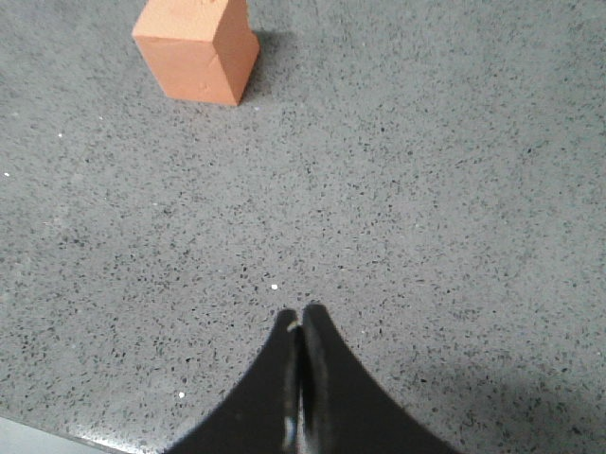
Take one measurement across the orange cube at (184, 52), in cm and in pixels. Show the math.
Actual span ≈ 8.8 cm
Opposite edges: (141, 52), (258, 52)
Apparent span = 258 - 141 = 117 px
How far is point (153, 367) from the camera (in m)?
0.27
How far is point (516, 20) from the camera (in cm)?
35.5
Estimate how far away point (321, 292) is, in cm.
27.8
